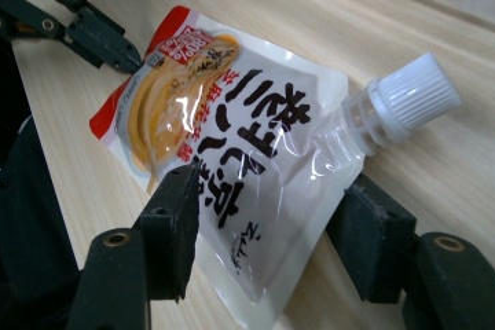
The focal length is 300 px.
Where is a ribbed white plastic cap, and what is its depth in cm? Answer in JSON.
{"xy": [414, 95], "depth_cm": 8.5}
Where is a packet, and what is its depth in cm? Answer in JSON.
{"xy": [226, 105], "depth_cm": 12.3}
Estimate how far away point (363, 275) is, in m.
0.073
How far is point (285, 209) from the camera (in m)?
0.106
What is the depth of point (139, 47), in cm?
19.6
